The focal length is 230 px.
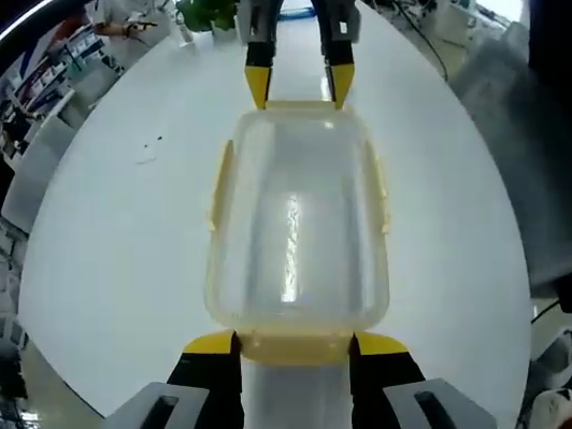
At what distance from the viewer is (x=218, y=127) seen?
350 mm

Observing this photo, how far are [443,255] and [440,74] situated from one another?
0.451m

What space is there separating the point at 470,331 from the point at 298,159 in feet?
0.917

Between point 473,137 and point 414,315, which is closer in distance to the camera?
point 414,315

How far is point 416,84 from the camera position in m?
0.349

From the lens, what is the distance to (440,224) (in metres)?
0.223

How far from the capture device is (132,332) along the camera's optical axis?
21.6 cm

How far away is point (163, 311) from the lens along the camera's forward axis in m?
0.226

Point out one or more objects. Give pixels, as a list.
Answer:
- clear container (297, 232)

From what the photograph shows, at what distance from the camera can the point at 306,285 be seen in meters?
0.188

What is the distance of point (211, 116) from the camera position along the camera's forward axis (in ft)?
1.215

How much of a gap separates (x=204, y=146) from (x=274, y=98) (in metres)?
0.148

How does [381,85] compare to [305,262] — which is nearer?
[305,262]

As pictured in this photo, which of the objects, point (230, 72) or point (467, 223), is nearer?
point (467, 223)

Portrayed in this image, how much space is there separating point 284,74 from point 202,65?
0.953 feet

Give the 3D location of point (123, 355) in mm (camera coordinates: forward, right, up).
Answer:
(202, -222, -184)

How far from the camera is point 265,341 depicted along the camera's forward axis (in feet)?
0.346

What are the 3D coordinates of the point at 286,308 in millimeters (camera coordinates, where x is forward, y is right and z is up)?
(180, 0, -78)
